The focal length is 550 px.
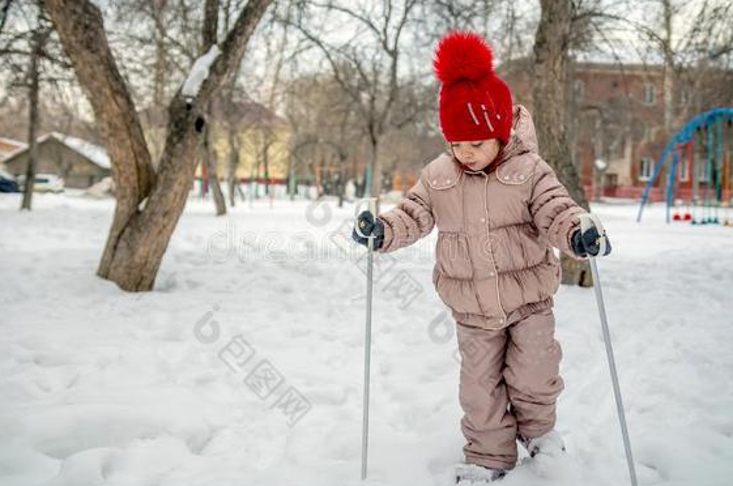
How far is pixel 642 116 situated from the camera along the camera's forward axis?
30596mm

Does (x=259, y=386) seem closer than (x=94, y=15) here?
Yes

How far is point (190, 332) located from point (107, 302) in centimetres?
103

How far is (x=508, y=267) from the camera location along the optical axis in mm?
2124

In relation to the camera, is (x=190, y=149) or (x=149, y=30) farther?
(x=149, y=30)

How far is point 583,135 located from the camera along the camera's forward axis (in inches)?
1220

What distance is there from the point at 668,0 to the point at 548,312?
5.71m

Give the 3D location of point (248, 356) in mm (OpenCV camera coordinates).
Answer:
(-770, 740, 3563)

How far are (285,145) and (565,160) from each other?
2763 cm

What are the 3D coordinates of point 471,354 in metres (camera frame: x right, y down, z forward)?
(0.42, 0.45, 2.22)

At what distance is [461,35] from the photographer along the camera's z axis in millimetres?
2193

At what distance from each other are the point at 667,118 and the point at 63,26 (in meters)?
23.5

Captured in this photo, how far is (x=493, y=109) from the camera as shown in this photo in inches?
82.6

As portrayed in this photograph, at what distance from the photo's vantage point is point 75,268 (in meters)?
5.52

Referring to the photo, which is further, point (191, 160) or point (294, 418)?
point (191, 160)

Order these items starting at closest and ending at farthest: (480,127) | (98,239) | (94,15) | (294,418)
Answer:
1. (480,127)
2. (294,418)
3. (94,15)
4. (98,239)

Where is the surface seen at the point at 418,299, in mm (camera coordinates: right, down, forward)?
(499, 542, 5211)

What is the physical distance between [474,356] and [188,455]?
127 cm

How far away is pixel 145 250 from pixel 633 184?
36.2 meters

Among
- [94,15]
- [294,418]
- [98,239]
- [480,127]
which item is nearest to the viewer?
[480,127]

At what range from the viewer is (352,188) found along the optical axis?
39.4 metres

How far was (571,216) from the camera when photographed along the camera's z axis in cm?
193

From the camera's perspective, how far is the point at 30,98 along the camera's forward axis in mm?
12995
